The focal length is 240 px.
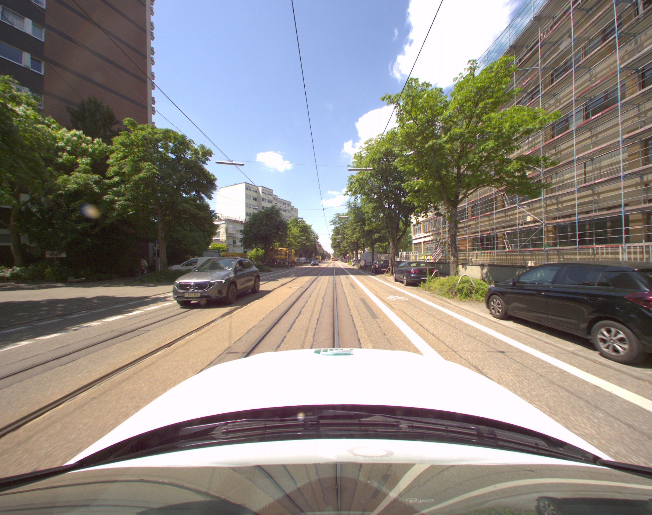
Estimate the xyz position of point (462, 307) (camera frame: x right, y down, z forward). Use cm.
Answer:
(413, 160, 760)

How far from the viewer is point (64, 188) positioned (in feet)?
46.0

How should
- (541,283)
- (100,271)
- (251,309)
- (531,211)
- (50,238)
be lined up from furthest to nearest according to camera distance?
(531,211) → (100,271) → (50,238) → (251,309) → (541,283)

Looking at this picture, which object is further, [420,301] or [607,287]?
[420,301]

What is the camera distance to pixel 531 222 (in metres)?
22.0

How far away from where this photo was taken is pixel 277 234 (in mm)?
41394

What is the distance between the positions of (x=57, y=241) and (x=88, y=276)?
9.76 feet

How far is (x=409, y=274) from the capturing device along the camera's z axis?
13.6 m

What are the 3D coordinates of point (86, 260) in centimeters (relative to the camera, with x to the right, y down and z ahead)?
(-1713, 32, 1710)

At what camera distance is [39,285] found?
49.2 feet

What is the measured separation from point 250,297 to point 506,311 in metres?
8.53

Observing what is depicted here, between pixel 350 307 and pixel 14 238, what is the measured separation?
89.6ft

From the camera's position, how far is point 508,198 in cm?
2416

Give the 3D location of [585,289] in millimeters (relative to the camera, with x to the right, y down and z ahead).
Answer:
(4286, 557, 4104)

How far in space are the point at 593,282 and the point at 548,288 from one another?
32.7 inches

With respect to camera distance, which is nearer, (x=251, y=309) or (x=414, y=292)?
(x=251, y=309)

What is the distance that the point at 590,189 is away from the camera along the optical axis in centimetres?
1654

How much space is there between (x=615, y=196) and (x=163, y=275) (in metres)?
30.3

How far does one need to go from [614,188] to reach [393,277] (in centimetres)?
1489

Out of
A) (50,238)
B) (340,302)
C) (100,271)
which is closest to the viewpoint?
(340,302)

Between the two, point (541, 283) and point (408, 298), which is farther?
point (408, 298)

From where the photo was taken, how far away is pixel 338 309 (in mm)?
7330

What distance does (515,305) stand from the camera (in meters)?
6.96
